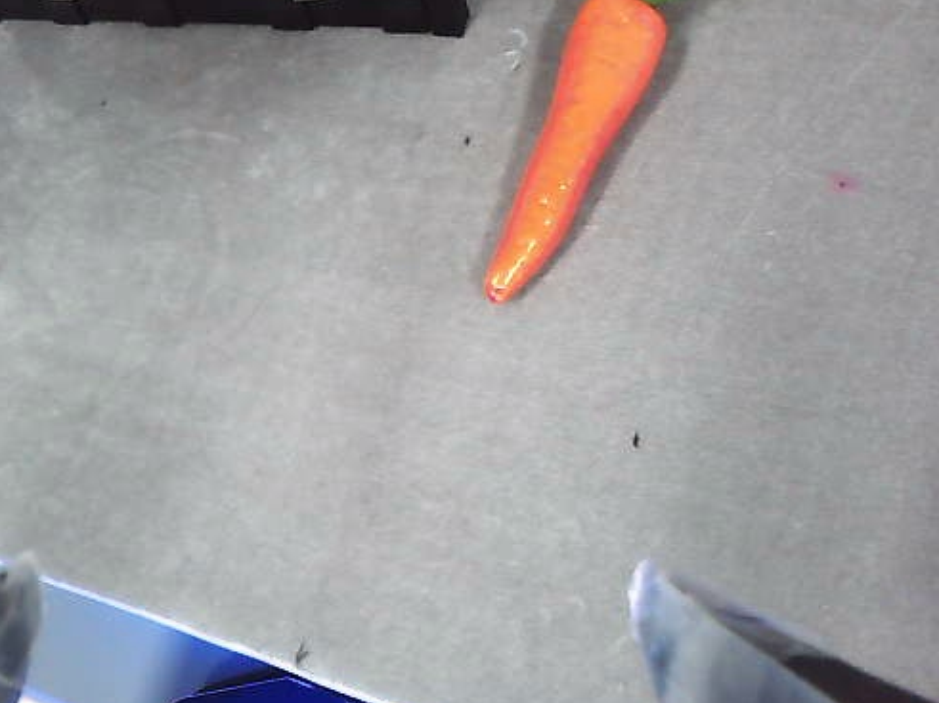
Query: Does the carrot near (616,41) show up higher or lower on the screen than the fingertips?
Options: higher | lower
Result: higher
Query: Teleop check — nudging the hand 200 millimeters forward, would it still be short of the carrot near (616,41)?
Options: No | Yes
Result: Yes
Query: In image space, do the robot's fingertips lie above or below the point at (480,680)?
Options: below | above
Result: above
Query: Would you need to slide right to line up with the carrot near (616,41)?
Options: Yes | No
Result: Yes
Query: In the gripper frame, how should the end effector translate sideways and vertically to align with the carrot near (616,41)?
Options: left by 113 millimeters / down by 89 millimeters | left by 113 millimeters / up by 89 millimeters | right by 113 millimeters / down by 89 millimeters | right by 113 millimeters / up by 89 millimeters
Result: right by 113 millimeters / up by 89 millimeters
